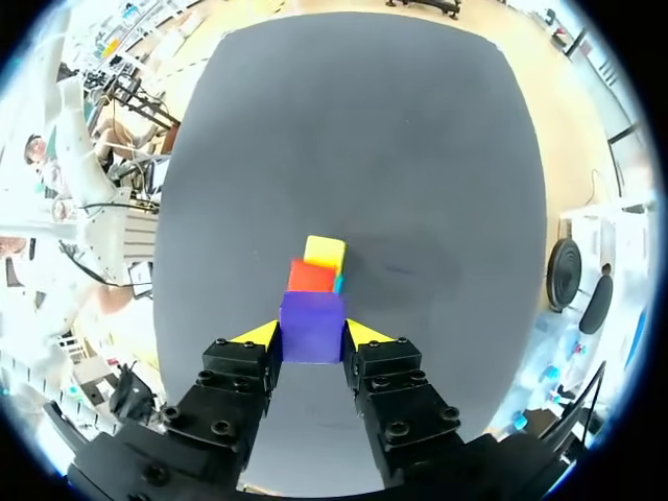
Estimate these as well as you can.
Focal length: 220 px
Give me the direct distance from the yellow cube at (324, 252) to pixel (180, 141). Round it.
It comes to 37 cm.
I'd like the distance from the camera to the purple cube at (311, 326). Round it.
That's 9 cm.
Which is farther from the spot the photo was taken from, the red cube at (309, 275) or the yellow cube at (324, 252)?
I think the yellow cube.
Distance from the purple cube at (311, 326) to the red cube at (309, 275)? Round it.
Looks like 7 cm.
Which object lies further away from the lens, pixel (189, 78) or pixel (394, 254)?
Pixel (189, 78) is further.
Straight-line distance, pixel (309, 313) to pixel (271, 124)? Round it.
Roughly 30 cm.
